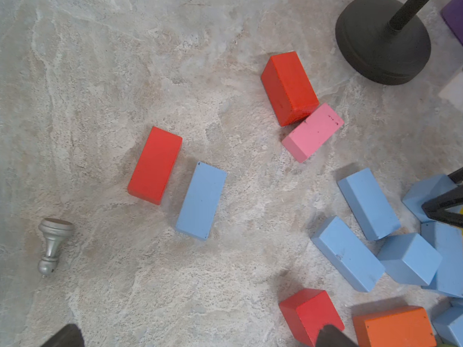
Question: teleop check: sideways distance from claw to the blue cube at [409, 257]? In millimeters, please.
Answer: It's 169 millimeters right.

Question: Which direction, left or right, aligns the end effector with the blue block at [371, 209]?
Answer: Looks like right.

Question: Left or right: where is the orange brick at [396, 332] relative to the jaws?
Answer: Right, no doubt.

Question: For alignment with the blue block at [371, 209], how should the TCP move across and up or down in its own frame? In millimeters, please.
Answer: Move the gripper 153 millimeters right and 29 millimeters down.

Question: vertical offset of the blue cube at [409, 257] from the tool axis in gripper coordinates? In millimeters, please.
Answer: In gripper coordinates, the vertical correction needed to align with the blue cube at [409, 257] is 50 millimeters down.

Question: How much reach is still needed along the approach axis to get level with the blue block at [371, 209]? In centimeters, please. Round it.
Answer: About 13 centimeters along the axis.

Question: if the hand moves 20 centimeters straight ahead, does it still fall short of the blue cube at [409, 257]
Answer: no

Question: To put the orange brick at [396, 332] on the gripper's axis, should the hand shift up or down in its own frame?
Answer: The gripper should go down.

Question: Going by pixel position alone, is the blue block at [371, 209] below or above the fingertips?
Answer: The blue block at [371, 209] appears above the fingertips in the camera image.

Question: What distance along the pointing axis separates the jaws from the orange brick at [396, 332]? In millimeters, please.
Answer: Approx. 69 millimeters.

